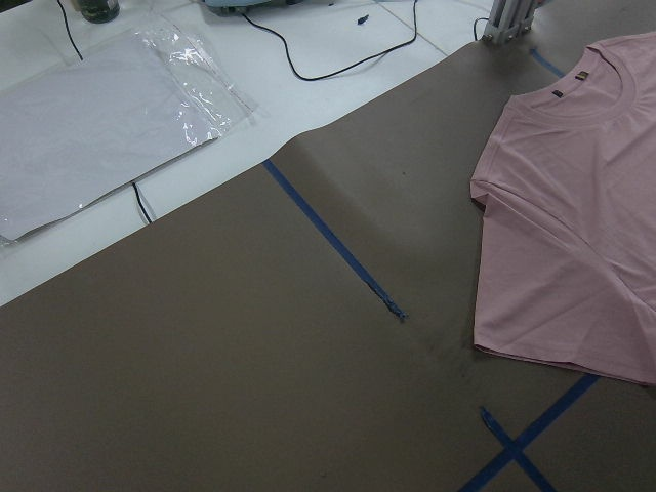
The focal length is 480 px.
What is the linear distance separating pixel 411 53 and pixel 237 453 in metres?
0.694

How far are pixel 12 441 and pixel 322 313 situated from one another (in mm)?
300

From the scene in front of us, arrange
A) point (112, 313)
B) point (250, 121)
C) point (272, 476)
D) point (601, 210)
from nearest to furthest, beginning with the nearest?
point (272, 476), point (112, 313), point (601, 210), point (250, 121)

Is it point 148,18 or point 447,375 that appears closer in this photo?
point 447,375

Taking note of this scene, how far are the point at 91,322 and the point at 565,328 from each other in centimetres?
46.6

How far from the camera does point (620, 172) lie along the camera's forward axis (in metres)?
0.552

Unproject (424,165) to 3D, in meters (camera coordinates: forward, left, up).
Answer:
(0.564, -0.114, 0.099)

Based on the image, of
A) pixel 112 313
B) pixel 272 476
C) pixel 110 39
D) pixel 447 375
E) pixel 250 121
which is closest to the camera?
pixel 272 476

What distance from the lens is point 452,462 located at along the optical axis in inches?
15.96

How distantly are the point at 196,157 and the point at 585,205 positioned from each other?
1.723 ft

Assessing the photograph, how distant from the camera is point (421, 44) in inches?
32.84

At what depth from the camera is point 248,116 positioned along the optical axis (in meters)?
0.754

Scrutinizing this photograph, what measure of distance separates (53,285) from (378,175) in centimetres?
37.2

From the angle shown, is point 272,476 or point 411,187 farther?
point 411,187

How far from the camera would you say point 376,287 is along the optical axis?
48.8 cm

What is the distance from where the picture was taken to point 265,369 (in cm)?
44.9

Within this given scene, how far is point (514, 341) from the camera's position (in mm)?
455

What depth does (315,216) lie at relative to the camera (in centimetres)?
53.1

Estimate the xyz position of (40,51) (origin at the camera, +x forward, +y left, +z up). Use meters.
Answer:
(0.833, 0.506, 0.347)

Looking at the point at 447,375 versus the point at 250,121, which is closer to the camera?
the point at 447,375

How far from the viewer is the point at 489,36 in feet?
2.160

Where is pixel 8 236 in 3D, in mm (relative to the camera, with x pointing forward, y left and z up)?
(642, 432, 17)

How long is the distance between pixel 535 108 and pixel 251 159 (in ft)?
1.295
